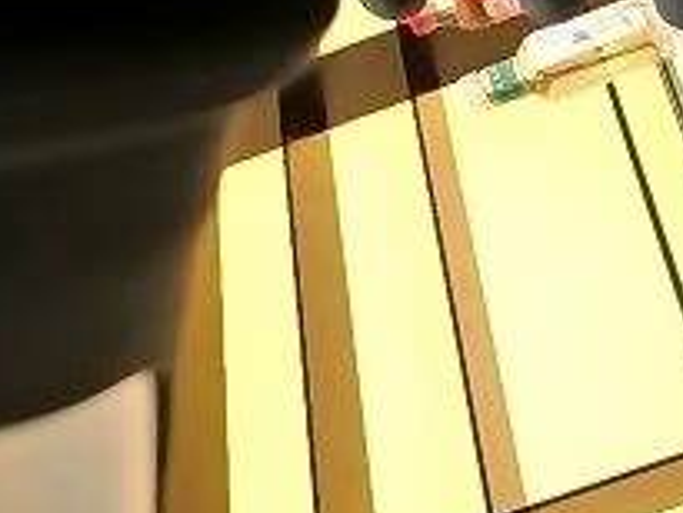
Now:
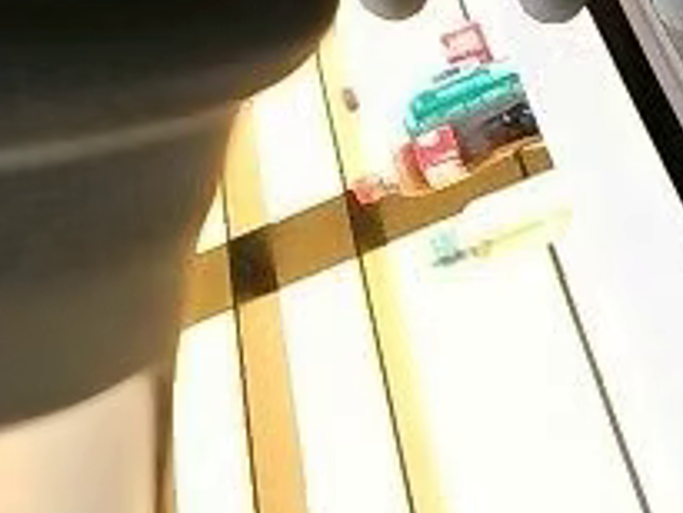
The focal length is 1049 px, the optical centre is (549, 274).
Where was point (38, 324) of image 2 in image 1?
on the gripper
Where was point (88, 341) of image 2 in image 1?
on the gripper
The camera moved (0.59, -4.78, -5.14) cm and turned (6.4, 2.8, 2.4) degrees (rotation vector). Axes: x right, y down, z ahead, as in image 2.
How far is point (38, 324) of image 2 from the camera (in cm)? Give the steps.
In image 1: it moves with the camera, so can't triangulate
Estimated depth ≈ 6.0 cm
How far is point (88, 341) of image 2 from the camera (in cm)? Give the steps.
In image 1: it moves with the camera, so can't triangulate
Estimated depth ≈ 6.3 cm
